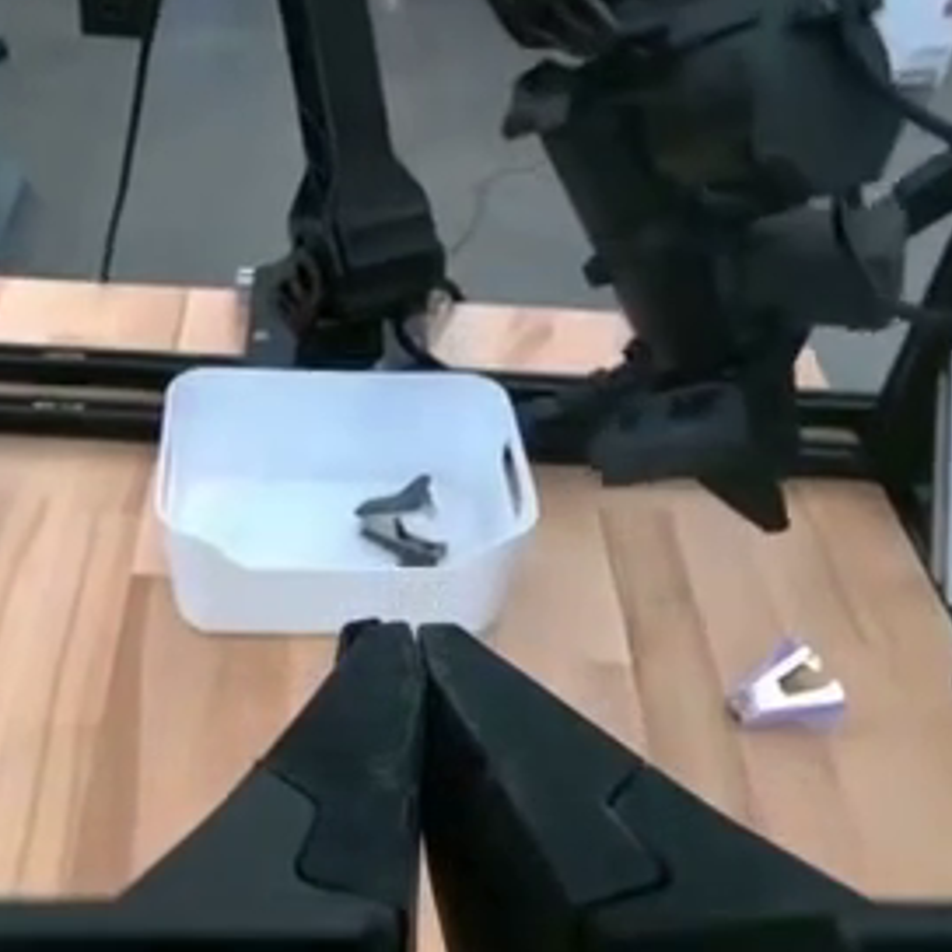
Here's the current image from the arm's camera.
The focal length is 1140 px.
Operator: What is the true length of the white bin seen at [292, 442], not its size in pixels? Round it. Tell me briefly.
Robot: It's about 21 centimetres long.
